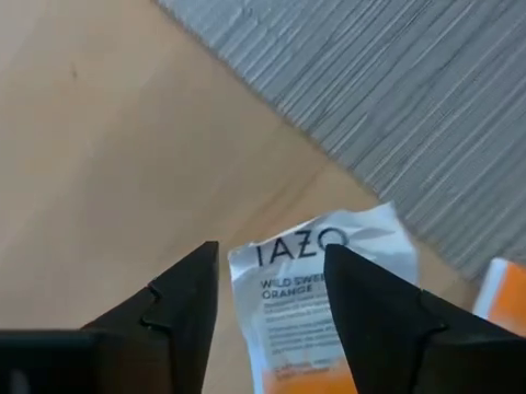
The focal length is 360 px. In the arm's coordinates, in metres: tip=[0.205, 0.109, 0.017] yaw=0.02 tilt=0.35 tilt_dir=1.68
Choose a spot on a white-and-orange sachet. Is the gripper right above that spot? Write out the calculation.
White-and-orange sachet: at (316, 296)
Where the gripper would land: (277, 254)
Offset right in the image: about 0.014 m
Offset up in the image: about -0.014 m
Image right, in the arm's axes = (cos(yaw), sin(yaw)) = (cos(0.02), sin(0.02)) = (1.000, 0.020)
Image up, in the arm's axes = (-sin(yaw), cos(yaw)) = (-0.020, 1.000)
Move = offset right * image right + offset up * image up = 0.014 * (1.000, 0.020) + (-0.014) * (-0.020, 1.000) = (0.014, -0.014) m
New position = tip + move = (0.205, 0.109) + (0.014, -0.014) = (0.219, 0.095) m
Distance to move = sqrt(0.014^2 + (-0.014)^2) = 0.01980 m
Lined up (within 0.02 m)? 0.01980 < 0.02, so yes
